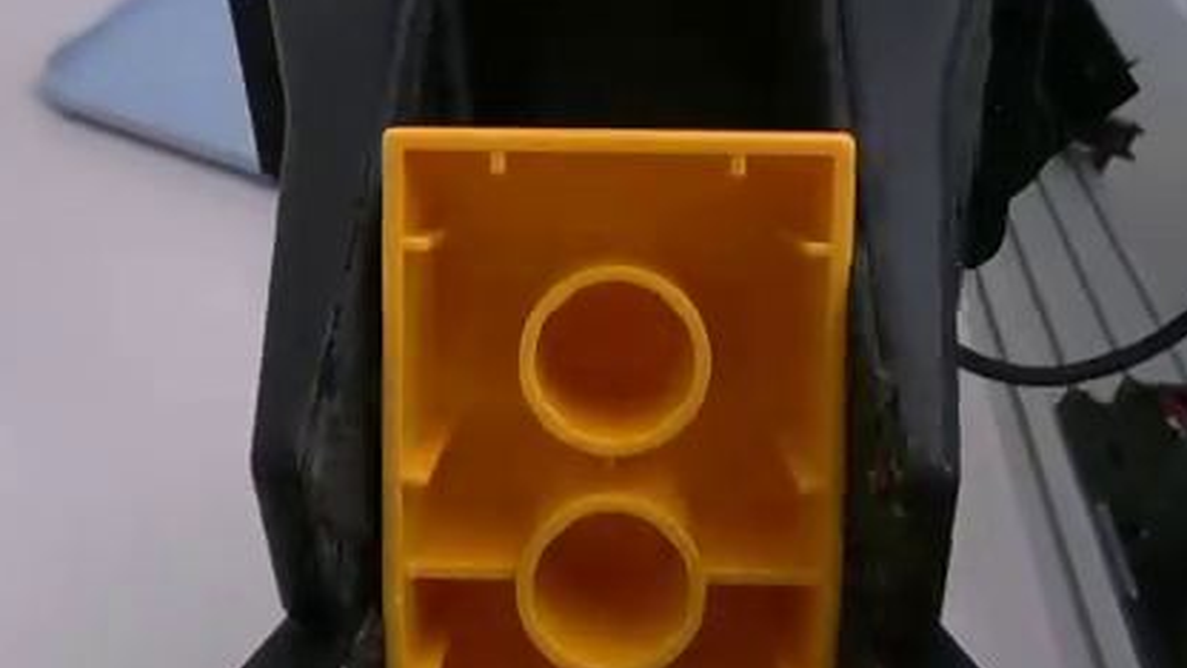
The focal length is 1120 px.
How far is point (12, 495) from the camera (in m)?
0.370
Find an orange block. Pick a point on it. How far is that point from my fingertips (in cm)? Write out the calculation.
Where the fingertips would meet: pixel (594, 588), depth ~ 9.5 cm
Orange block: pixel (612, 309), depth ~ 7.6 cm
Forward = object depth - fingertip depth = 7.6 - 9.5 = -1.9 cm
Right of the fingertips ~ 0.1 cm
Down from the fingertips ~ -2.6 cm
Distance = sqrt(forward**2 + right**2 + down**2) = sqrt((-1.9)**2 + 0.1**2 + (-2.6)**2) = 3.2 cm
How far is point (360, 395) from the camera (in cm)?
7.7
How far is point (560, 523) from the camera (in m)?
0.074
